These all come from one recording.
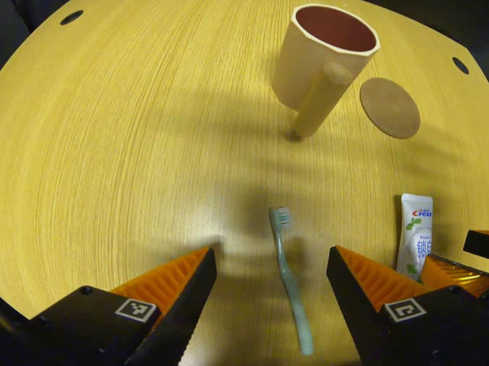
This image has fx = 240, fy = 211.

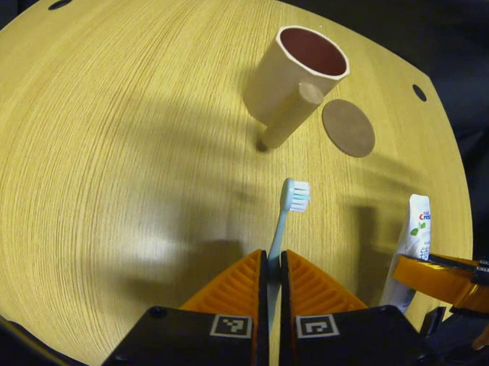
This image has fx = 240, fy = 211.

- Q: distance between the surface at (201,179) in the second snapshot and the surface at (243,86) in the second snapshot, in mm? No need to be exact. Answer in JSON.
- {"answer_mm": 129}
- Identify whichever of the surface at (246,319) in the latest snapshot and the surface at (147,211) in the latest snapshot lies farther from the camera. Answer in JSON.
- {"answer": "surface at (147,211) in the latest snapshot"}
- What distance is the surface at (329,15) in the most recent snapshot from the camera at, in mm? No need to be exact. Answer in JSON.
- {"answer_mm": 317}
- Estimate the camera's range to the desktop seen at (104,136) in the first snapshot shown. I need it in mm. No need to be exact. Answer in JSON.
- {"answer_mm": 201}
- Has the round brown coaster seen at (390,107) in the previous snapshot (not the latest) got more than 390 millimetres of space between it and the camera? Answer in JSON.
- {"answer": false}
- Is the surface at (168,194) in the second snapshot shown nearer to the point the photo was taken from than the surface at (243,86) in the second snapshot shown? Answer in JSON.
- {"answer": true}
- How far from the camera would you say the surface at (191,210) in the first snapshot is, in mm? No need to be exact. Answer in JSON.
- {"answer_mm": 193}
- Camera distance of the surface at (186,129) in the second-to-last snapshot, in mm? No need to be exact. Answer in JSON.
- {"answer_mm": 205}
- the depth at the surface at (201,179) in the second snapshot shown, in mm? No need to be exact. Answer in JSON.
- {"answer_mm": 205}
